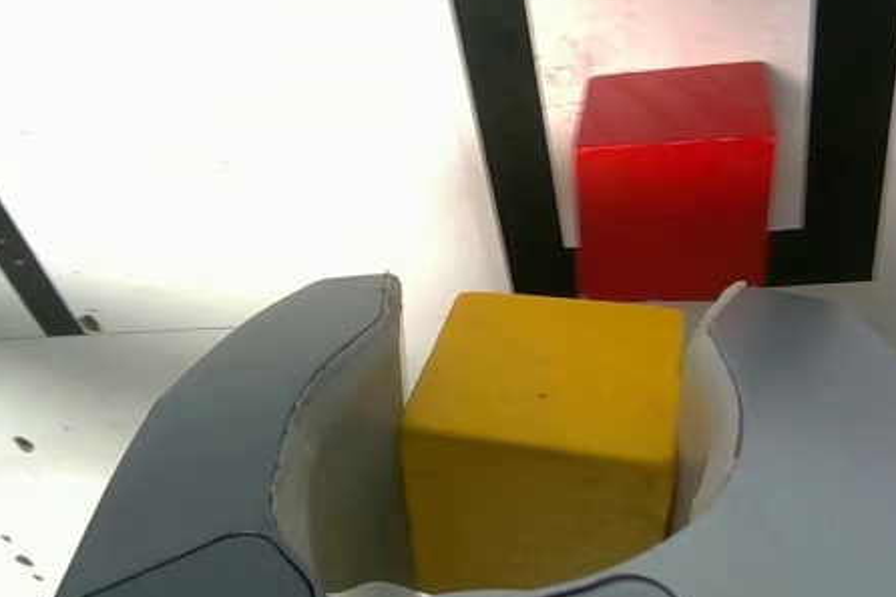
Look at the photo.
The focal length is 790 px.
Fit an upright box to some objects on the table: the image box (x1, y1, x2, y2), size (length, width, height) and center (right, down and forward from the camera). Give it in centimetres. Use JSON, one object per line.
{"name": "red cube", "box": [575, 62, 775, 302], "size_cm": [4.0, 3.9, 4.1], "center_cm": [5.2, -2.8, 18.8]}

